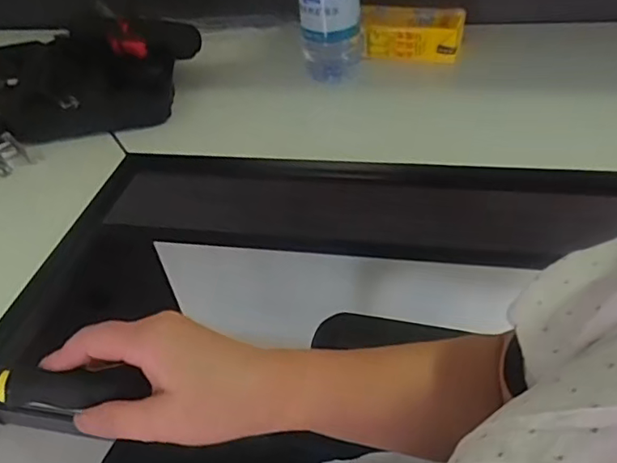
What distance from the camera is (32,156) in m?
0.56

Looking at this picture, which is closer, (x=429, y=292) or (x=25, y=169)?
(x=25, y=169)

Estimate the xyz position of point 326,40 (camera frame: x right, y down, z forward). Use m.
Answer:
(0.019, -0.194, 0.585)

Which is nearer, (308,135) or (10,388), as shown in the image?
(10,388)

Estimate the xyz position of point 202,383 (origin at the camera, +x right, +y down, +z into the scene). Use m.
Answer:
(-0.054, 0.078, 0.284)

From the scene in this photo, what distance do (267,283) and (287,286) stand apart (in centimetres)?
2.5

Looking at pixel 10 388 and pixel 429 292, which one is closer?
pixel 10 388

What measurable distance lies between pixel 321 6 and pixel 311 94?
85mm

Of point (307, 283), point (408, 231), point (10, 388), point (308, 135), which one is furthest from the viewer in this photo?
point (307, 283)

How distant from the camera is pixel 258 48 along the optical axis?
0.70 m

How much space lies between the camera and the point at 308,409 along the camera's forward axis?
1.017ft

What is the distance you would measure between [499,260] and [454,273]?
0.165 feet

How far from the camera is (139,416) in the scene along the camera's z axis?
0.28 m

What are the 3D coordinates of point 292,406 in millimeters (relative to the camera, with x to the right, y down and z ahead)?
(-9, 97, 306)

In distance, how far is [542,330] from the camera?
320 millimetres

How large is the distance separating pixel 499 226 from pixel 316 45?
0.26 metres

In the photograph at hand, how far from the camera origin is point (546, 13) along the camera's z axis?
2.186 feet

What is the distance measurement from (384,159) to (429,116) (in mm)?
68

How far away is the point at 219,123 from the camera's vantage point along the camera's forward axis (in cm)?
56.3

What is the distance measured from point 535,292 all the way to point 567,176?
16.4cm

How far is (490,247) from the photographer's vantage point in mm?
574

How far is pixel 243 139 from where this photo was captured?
21.00 inches

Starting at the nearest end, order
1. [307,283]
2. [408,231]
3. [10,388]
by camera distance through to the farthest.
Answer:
[10,388] → [408,231] → [307,283]
